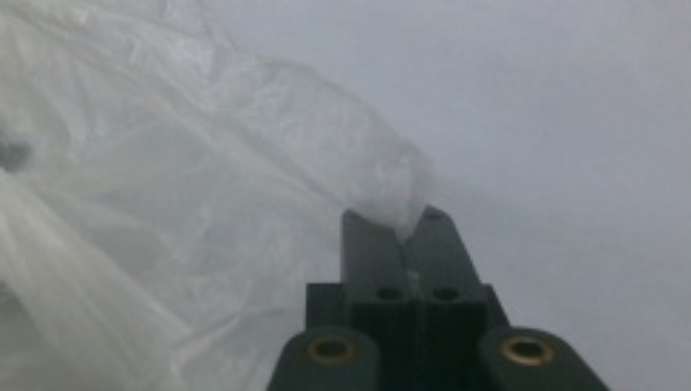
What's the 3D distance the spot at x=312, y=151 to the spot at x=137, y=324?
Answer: The vector from the spot at x=312, y=151 to the spot at x=137, y=324 has a length of 2.7 inches.
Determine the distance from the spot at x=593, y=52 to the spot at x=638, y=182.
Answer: The distance separating the spot at x=593, y=52 and the spot at x=638, y=182 is roughly 2.5 inches.
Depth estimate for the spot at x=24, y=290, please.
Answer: The image puts the spot at x=24, y=290 at a depth of 6.7 inches.
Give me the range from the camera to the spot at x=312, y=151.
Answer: The spot at x=312, y=151 has a depth from the camera of 7.1 inches.
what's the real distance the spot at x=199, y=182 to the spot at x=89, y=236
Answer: Straight-line distance, the spot at x=199, y=182 to the spot at x=89, y=236: 1.4 inches.
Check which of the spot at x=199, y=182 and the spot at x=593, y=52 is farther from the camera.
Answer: Looking at the spot at x=199, y=182 and the spot at x=593, y=52, the one further back is the spot at x=593, y=52.
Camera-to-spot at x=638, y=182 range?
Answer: Along the camera's viewing axis, the spot at x=638, y=182 is 8.0 inches out.
